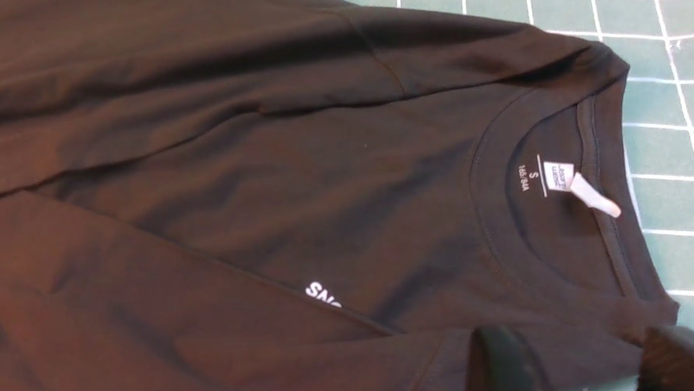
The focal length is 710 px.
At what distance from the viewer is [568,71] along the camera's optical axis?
19.78 inches

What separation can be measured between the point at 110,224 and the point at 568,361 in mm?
272

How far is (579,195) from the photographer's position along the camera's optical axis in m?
0.448

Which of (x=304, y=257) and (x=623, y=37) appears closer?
(x=304, y=257)

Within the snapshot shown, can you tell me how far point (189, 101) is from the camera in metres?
0.467

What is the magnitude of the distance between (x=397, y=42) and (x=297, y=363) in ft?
0.784

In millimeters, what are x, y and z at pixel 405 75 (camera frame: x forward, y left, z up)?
(491, -40, 82)

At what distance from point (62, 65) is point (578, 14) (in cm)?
37.3

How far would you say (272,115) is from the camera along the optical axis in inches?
18.40

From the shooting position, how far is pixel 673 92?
1.660 feet

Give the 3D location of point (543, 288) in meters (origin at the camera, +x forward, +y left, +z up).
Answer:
(0.418, -0.114, -0.054)

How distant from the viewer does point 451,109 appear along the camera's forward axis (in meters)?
0.481

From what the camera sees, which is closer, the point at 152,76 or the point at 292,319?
the point at 292,319

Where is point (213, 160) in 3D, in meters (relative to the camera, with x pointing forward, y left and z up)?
(0.446, 0.084, 0.022)

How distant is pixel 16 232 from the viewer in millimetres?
411

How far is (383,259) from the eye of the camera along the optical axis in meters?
0.420

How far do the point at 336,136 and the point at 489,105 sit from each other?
108 millimetres

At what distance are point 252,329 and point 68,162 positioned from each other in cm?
15.8

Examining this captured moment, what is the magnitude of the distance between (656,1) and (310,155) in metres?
0.301

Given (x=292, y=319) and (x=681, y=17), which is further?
(x=681, y=17)

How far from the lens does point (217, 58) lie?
48.3 cm
